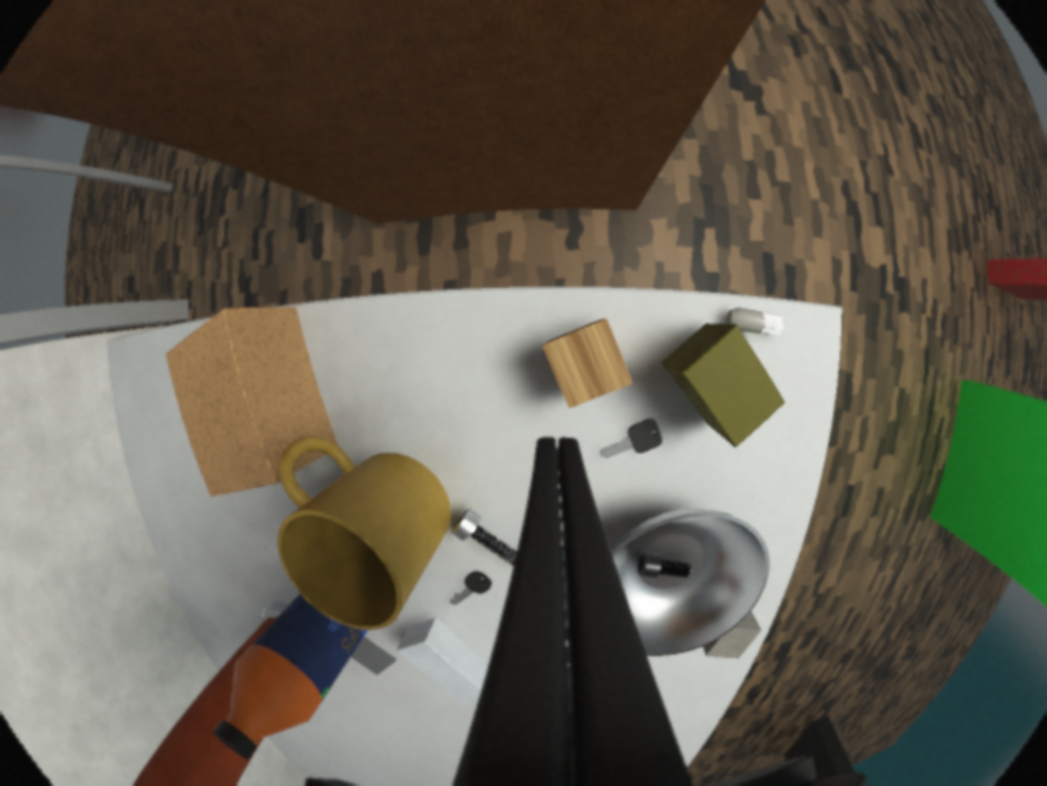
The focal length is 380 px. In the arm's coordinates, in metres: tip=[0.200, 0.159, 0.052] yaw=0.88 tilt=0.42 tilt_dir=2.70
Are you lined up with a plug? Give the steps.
Plug: pixel (754, 321)
Where the gripper would land: (563, 383)
Gap right in the image ≈ 0.121 m
Gap up in the image ≈ 0.047 m
Image right, in the arm's axes = (cos(yaw), sin(yaw)) = (cos(0.88), sin(0.88)) = (0.637, 0.771)
Image up, in the arm's axes = (-sin(yaw), cos(yaw)) = (-0.771, 0.637)
Move = gap right · image right + gap up · image up = 0.121 · (0.637, 0.771) + 0.047 · (-0.771, 0.637) = (0.041, 0.123) m
New position = tip + move = (0.200, 0.159) + (0.041, 0.123) = (0.241, 0.282) m
Distance to move = √(0.041² + 0.123²) = 0.130 m
Lined up (within 0.02 m)? 0.130 ≥ 0.02, so no
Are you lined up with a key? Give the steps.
Key: pixel (637, 439)
Where the gripper would land: (563, 383)
Gap right in the image ≈ 0.051 m
Gap up in the image ≈ -0.035 m
Image right, in the arm's axes = (cos(yaw), sin(yaw)) = (cos(0.88), sin(0.88)) = (0.637, 0.771)
Image up, in the arm's axes = (-sin(yaw), cos(yaw)) = (-0.771, 0.637)
Move = gap right · image right + gap up · image up = 0.051 · (0.637, 0.771) + (-0.035) · (-0.771, 0.637) = (0.059, 0.017) m
New position = tip + move = (0.200, 0.159) + (0.059, 0.017) = (0.259, 0.176) m
Distance to move = √(0.059² + 0.017²) = 0.061 m
Lined up (within 0.02 m)? 0.061 ≥ 0.02, so no
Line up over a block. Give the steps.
Block: pixel (725, 380)
Where the gripper would land: (563, 383)
Gap right in the image ≈ 0.087 m
Gap up in the image ≈ 0.014 m
Image right, in the arm's axes = (cos(yaw), sin(yaw)) = (cos(0.88), sin(0.88)) = (0.637, 0.771)
Image up, in the arm's axes = (-sin(yaw), cos(yaw)) = (-0.771, 0.637)
Move = gap right · image right + gap up · image up = 0.087 · (0.637, 0.771) + 0.014 · (-0.771, 0.637) = (0.045, 0.076) m
New position = tip + move = (0.200, 0.159) + (0.045, 0.076) = (0.245, 0.235) m
Distance to move = √(0.045² + 0.076²) = 0.088 m
Lined up before the move (within 0.02 m)? 0.088 ≥ 0.02, so no
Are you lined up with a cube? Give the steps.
Cube: pixel (588, 362)
Where the gripper would land: (563, 383)
Gap right in the image ≈ 0.014 m
Gap up in the image ≈ 0.018 m
Image right, in the arm's axes = (cos(yaw), sin(yaw)) = (cos(0.88), sin(0.88)) = (0.637, 0.771)
Image up, in the arm's axes = (-sin(yaw), cos(yaw)) = (-0.771, 0.637)
Move = gap right · image right + gap up · image up = 0.014 · (0.637, 0.771) + 0.018 · (-0.771, 0.637) = (-0.005, 0.022) m
New position = tip + move = (0.200, 0.159) + (-0.005, 0.022) = (0.195, 0.181) m
Distance to move = √((-0.005)² + 0.022²) = 0.023 m
Lined up (within 0.02 m)? 0.023 ≥ 0.02, so no
